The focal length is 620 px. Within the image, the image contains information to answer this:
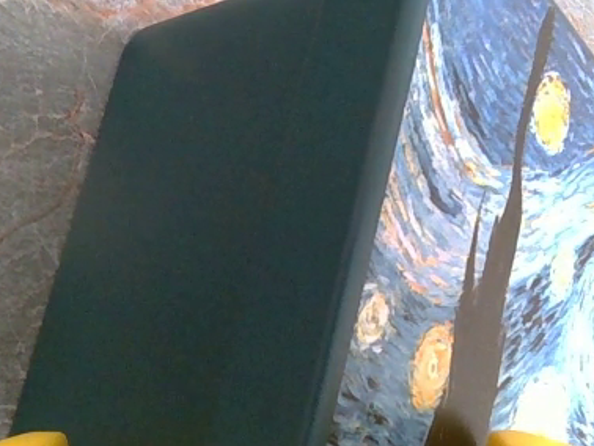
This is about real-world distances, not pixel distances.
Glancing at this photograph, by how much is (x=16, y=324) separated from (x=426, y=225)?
8.2 centimetres

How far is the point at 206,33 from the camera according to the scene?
0.099m

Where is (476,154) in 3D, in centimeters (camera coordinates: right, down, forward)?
(2.3, -0.9, 8.2)

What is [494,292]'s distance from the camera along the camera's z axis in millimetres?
88

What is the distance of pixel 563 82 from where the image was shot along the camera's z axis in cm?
10.0

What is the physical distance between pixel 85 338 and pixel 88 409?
0.012 meters

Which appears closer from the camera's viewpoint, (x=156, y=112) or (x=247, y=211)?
(x=247, y=211)

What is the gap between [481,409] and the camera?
0.289ft

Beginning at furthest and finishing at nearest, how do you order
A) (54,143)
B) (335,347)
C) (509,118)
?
(54,143)
(509,118)
(335,347)

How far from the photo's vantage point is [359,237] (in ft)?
0.220

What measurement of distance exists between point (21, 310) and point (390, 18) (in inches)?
3.41

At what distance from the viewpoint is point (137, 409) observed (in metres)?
0.086

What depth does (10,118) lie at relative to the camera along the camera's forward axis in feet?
0.368

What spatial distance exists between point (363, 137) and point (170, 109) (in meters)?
0.042

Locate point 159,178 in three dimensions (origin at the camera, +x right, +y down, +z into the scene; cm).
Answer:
(-2.2, -0.7, 9.6)

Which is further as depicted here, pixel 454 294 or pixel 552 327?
pixel 552 327

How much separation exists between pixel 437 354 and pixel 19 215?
0.081 metres

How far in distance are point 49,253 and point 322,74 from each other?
7.1 cm

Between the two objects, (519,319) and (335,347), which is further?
(519,319)

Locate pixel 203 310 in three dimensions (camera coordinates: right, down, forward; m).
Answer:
(-0.012, 0.011, 0.080)

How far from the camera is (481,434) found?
8.9 centimetres

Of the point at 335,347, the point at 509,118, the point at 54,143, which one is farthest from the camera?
the point at 54,143

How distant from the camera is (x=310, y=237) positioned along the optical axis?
70 millimetres
